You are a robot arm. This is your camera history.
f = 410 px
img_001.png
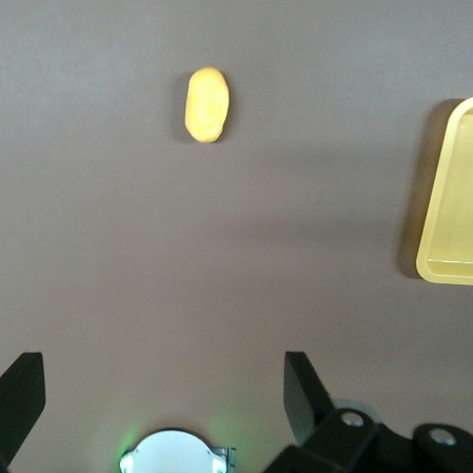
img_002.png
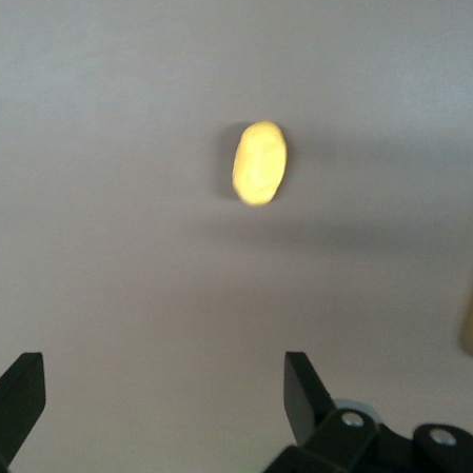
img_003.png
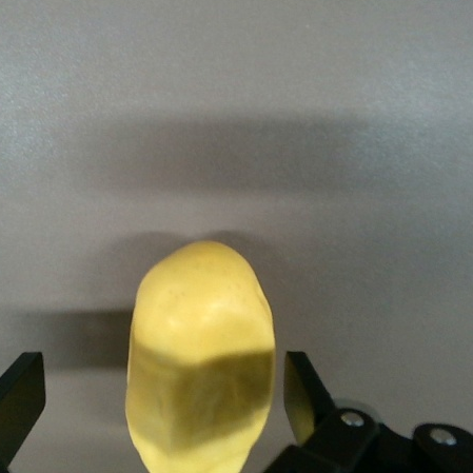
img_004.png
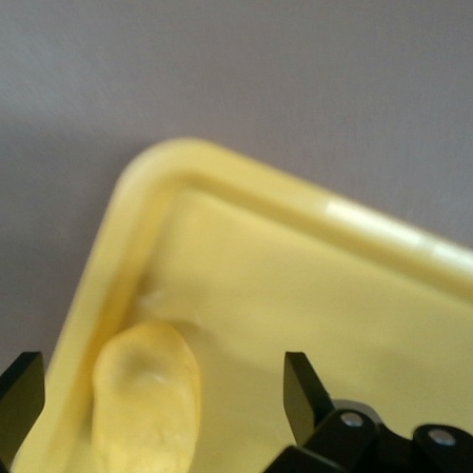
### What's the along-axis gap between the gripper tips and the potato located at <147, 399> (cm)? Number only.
2.1

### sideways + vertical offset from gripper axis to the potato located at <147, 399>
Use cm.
left by 0.9, then down by 2.0

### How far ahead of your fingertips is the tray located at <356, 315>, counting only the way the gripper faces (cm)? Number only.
5.7

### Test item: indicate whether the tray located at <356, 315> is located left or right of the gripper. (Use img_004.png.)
right

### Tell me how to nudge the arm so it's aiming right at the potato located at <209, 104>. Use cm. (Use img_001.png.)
right by 3.2, then up by 17.9

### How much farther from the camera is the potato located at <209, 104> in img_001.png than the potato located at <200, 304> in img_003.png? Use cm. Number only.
38.2

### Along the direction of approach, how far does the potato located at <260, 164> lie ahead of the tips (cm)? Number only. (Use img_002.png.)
27.4

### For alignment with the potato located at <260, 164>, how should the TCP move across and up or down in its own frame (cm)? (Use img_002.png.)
right by 8.3, then up by 10.2

